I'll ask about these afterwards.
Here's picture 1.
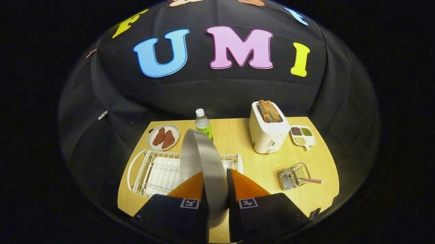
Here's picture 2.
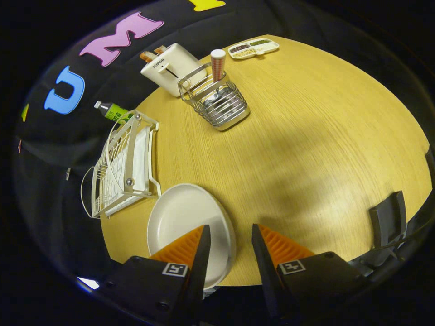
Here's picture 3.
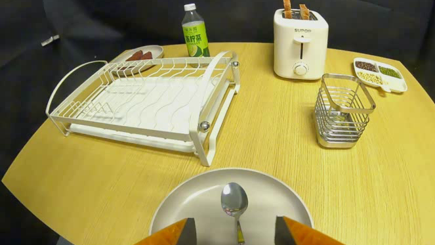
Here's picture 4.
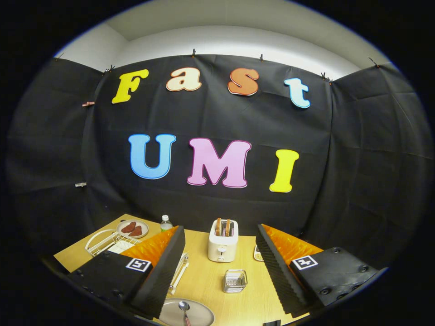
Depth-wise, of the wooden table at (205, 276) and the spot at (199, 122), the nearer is the wooden table at (205, 276).
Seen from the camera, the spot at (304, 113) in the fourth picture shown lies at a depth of 82 cm.
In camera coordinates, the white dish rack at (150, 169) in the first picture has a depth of 40 cm.
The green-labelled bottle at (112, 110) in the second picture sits 39 cm from the camera.
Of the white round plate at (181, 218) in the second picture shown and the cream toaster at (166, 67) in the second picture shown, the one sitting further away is the cream toaster.
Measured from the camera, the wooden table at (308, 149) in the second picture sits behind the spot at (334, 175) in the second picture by 3 cm.
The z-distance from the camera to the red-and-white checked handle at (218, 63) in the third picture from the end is 11 cm.
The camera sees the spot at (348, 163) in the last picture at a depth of 67 cm.
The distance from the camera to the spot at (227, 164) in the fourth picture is 84 cm.
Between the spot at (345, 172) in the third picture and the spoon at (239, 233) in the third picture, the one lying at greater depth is the spot at (345, 172) in the third picture.
